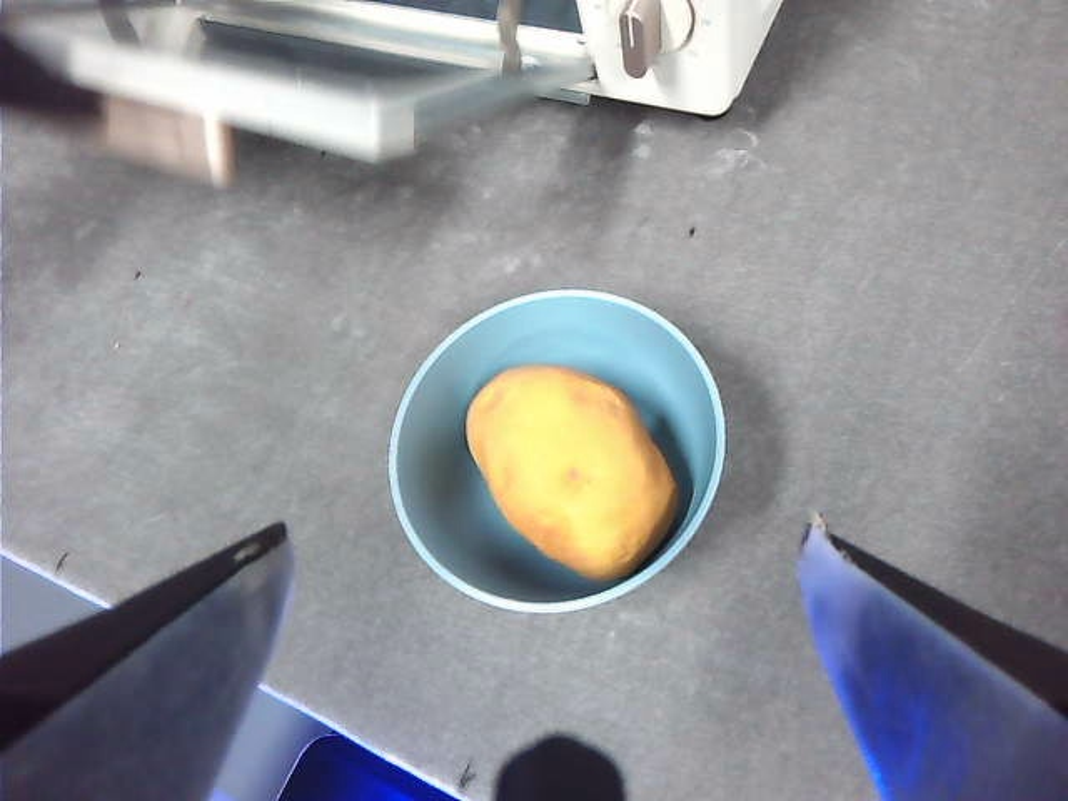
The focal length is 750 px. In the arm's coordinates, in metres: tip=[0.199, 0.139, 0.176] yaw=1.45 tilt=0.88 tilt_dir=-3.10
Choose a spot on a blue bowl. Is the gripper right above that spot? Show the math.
Blue bowl: pixel (603, 334)
Where the gripper would land: (628, 681)
Offset right in the picture ~ -0.001 m
Offset up in the picture ~ 0.128 m
Picture right, in the arm's axes = (cos(yaw), sin(yaw)) = (cos(1.45), sin(1.45)) = (0.121, 0.993)
Picture up, in the arm's axes = (-sin(yaw), cos(yaw)) = (-0.993, 0.121)
Move = offset right * picture right + offset up * picture up = -0.001 * (0.121, 0.993) + 0.128 * (-0.993, 0.121) = (-0.127, 0.014) m
New position = tip + move = (0.199, 0.139) + (-0.127, 0.014) = (0.072, 0.153) m
Length of the move = sqrt((-0.127)**2 + 0.014**2) = 0.128 m
Lined up (within 0.02 m)? 0.128 >= 0.02, so no
